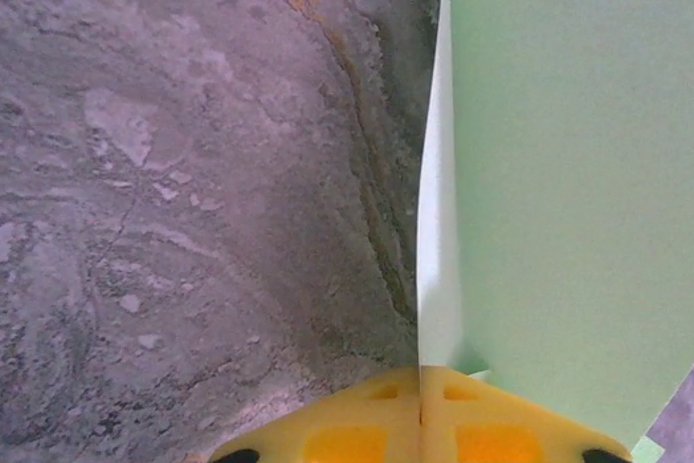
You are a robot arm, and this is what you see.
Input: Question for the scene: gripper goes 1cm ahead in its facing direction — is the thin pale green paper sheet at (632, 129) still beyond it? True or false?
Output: True.
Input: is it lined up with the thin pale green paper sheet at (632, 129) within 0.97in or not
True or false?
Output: False.
